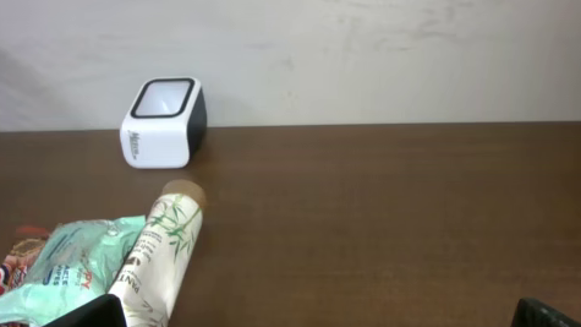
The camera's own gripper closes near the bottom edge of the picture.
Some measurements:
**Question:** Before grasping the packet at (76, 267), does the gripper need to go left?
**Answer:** yes

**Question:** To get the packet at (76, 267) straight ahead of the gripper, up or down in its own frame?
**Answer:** Down.

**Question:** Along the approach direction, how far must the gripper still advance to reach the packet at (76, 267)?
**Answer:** Approx. 171 millimeters.

